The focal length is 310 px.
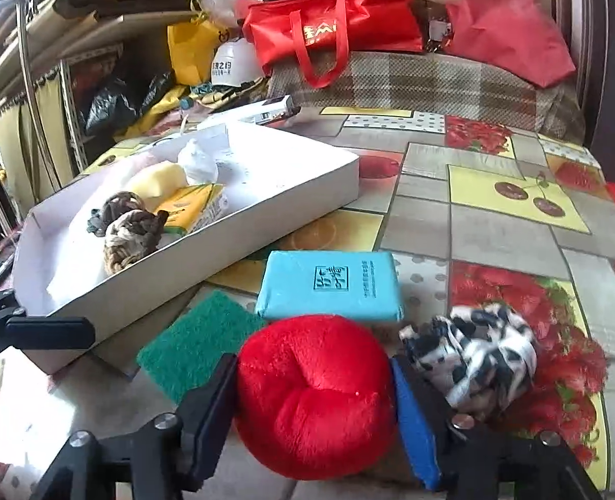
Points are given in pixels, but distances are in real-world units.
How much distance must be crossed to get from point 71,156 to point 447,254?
1261 millimetres

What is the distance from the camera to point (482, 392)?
100mm

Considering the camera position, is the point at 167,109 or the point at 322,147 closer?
the point at 322,147

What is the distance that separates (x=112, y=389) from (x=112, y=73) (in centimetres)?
120.5

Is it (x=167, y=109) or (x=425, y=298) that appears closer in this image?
(x=425, y=298)

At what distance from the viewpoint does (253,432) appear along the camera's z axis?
0.300 ft

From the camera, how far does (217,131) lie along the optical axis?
1.371ft

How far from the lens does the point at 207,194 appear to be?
0.247 m

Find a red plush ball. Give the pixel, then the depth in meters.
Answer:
[313, 409], 0.093 meters

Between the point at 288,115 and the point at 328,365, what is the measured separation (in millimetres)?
412

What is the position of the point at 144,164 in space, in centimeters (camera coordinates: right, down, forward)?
(-20.0, -10.9, 34.2)

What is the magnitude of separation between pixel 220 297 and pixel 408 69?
2.121 ft

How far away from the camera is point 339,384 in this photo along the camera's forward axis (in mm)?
99

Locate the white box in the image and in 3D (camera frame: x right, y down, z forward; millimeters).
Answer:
(216, 266), at (-64, 11, 215)

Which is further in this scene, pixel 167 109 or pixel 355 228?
pixel 167 109

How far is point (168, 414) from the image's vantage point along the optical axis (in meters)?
0.073

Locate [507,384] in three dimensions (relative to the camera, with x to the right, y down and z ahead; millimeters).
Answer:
(82, 53, 101)

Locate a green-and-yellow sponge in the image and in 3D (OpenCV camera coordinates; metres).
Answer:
(196,342), at (-0.053, 0.043, 0.137)

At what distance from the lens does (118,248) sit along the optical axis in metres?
0.203

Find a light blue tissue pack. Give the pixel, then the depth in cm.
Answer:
[331, 292], 15.8 cm

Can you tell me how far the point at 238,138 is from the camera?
415 mm
